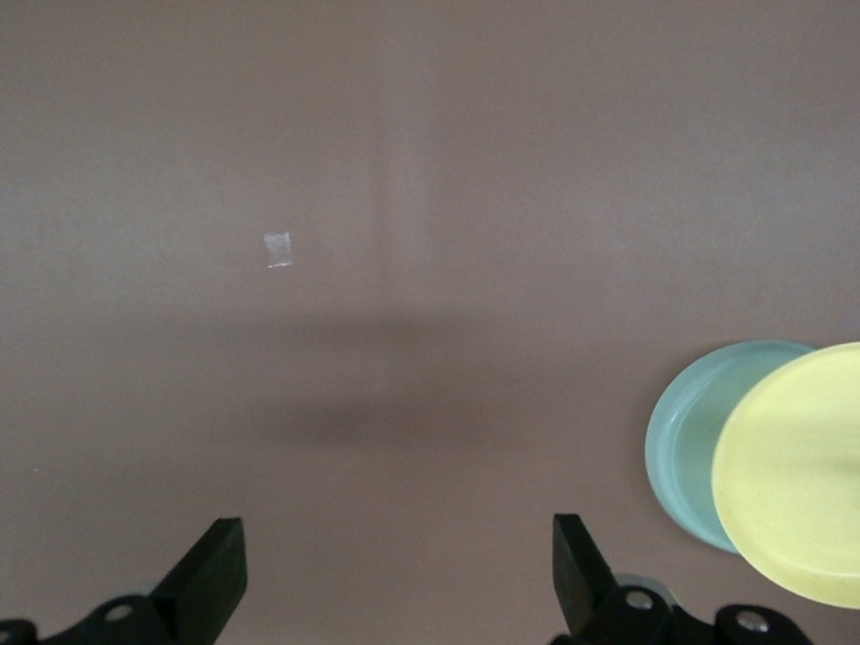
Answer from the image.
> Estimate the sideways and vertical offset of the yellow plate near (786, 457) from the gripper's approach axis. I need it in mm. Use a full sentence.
Aligning the claw with the yellow plate near (786, 457) in the gripper's frame takes 235 mm to the right and 35 mm down.
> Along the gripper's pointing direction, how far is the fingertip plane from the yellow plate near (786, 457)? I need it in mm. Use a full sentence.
Ignoring sideways offset, the yellow plate near (786, 457) is ahead of the fingertips along the gripper's axis by 163 mm.
